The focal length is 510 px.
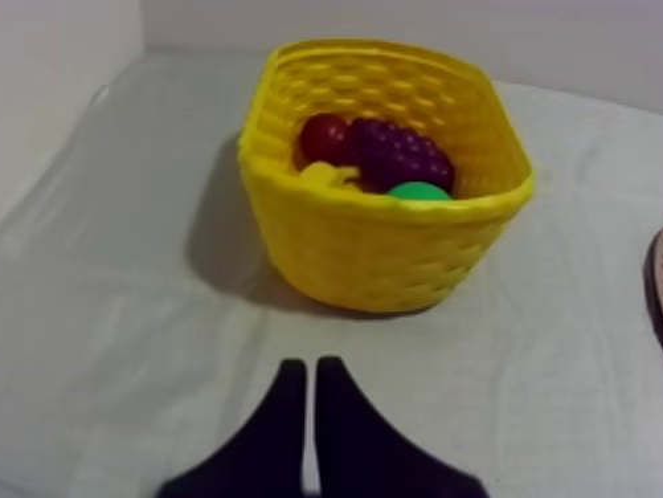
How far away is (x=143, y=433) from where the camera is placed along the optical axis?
10.64 inches

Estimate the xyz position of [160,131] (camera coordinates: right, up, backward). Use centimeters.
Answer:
(-17.7, 12.3, -50.4)

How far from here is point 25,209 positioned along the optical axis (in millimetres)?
412

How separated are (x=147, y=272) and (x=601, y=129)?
0.516 metres

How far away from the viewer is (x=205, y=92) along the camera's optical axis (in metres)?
0.566

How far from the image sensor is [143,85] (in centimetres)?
58.6

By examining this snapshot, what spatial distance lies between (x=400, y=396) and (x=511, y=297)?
4.70 inches

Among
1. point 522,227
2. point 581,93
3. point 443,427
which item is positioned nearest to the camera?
point 443,427

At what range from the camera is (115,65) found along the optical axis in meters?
0.586

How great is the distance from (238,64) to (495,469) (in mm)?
553

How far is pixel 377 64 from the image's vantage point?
45.2 centimetres

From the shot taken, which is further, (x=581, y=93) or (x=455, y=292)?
(x=581, y=93)

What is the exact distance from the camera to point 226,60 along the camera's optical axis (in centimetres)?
63.5

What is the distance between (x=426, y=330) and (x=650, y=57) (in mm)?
555

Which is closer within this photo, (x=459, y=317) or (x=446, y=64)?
(x=459, y=317)

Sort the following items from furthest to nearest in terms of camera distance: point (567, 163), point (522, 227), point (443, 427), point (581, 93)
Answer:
point (581, 93), point (567, 163), point (522, 227), point (443, 427)

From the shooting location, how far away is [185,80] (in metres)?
0.592

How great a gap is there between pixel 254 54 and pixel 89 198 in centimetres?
32.9

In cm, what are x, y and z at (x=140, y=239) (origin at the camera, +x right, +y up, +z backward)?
(-15.1, 0.8, -38.9)

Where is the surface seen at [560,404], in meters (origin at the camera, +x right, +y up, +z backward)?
(0.148, -0.099, -0.295)

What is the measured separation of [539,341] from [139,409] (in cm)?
26.6

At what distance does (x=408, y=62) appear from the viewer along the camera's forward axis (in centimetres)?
44.7

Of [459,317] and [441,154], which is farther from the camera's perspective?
[441,154]
